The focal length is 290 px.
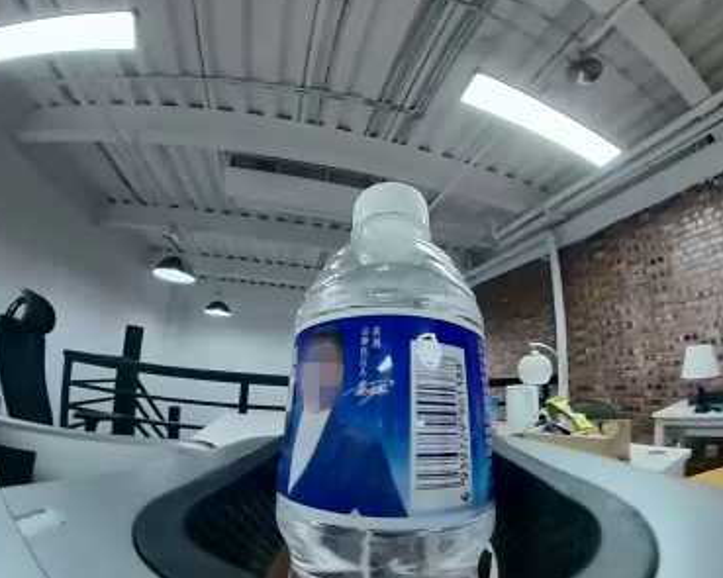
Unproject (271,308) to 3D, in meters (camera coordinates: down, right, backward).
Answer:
(0.365, -1.704, -5.465)

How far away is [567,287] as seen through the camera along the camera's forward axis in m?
2.687

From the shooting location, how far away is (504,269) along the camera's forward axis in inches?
148.10

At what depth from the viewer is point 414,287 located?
72 mm

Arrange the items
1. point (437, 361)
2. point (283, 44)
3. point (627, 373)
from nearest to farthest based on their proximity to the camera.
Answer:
point (437, 361), point (283, 44), point (627, 373)

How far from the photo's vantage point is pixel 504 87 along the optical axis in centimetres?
118.8

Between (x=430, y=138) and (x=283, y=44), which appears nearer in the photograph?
(x=283, y=44)

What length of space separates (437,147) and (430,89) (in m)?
0.677

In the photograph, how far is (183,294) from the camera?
4.922 m

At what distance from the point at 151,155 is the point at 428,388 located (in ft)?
11.938

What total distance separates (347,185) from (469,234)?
1.821 m

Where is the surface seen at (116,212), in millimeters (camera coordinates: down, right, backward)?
(-1045, -3362, -3381)

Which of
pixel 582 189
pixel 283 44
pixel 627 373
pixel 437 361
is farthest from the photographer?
pixel 582 189

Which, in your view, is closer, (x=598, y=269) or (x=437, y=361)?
(x=437, y=361)

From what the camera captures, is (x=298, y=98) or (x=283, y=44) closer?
(x=283, y=44)

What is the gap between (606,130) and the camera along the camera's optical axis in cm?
185.4

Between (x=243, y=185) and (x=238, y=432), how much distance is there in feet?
7.240

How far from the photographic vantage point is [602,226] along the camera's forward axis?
2308 millimetres

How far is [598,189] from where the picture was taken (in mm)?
2057

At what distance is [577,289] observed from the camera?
256.5 centimetres

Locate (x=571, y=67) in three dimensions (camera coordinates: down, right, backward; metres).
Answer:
(-1.111, 1.011, -1.045)

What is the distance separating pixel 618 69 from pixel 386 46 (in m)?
1.609

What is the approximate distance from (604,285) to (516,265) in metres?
1.329
